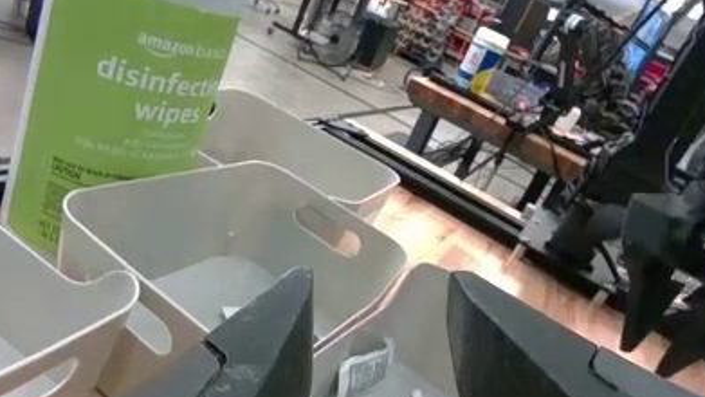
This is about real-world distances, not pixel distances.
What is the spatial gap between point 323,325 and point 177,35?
0.22 metres

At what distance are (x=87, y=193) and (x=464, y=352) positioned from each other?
257 millimetres

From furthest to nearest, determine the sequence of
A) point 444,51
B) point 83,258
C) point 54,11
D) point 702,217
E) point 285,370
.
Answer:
1. point 444,51
2. point 702,217
3. point 54,11
4. point 83,258
5. point 285,370

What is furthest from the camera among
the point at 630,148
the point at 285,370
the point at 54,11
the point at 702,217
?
the point at 630,148

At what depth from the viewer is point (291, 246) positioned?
0.44 metres

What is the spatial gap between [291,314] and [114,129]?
26.8cm

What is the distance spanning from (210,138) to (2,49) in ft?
9.86

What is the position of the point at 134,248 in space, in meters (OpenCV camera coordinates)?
(-0.134, 0.030, 0.353)

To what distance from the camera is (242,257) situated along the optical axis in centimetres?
45.4

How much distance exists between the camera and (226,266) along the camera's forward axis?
1.427ft

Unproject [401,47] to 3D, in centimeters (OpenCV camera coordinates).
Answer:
(41.5, -129.7, 506.7)

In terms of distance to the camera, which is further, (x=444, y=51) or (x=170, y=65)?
(x=444, y=51)

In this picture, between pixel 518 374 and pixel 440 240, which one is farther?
pixel 440 240

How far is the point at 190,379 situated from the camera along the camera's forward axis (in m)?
0.07

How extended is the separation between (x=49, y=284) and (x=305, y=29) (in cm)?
509.0

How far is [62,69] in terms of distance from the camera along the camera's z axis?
30.5 cm

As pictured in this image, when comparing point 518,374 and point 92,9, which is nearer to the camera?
point 518,374

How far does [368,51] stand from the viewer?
16.475ft

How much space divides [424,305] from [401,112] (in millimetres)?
4081

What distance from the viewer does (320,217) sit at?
1.406 ft

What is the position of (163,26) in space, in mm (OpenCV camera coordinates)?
(-98, -89, 300)

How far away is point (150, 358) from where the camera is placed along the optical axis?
0.855 feet

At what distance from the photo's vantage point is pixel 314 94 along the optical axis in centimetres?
394.1
